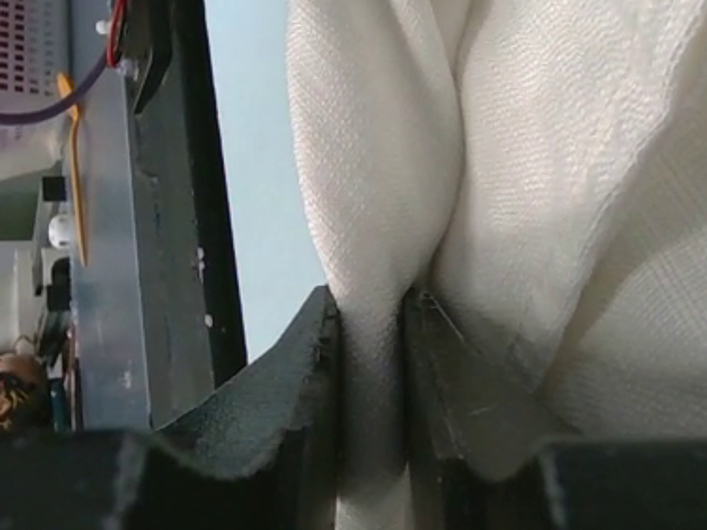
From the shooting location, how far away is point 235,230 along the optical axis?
28.5 cm

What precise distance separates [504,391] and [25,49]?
0.738 m

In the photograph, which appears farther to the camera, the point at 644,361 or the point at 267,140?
the point at 267,140

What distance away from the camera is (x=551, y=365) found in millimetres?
124

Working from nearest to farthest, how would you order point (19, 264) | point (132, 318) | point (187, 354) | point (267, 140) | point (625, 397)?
point (625, 397), point (267, 140), point (187, 354), point (132, 318), point (19, 264)

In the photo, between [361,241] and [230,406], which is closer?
[230,406]

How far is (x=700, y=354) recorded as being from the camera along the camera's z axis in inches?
3.84

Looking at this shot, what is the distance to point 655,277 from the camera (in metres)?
0.103

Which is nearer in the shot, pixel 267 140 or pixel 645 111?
pixel 645 111

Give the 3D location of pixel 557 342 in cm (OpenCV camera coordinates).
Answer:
(3.3, 1.3, 11.9)

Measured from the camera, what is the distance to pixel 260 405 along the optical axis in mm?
88

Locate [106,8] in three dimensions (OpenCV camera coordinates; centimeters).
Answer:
(-19.8, -20.6, 58.3)

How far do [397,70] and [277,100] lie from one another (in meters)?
0.113

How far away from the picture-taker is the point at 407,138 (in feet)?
0.436

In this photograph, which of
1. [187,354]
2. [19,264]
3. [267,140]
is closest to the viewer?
[267,140]

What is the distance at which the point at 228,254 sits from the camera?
1.039 feet

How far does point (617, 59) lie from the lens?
101mm

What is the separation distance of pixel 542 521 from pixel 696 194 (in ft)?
0.240

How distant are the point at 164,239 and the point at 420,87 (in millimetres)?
269

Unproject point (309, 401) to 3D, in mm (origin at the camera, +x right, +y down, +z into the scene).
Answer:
(-5, 16, 89)

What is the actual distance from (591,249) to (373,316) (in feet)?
0.137

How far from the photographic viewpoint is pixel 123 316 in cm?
50.1

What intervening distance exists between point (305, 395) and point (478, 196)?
2.32 inches
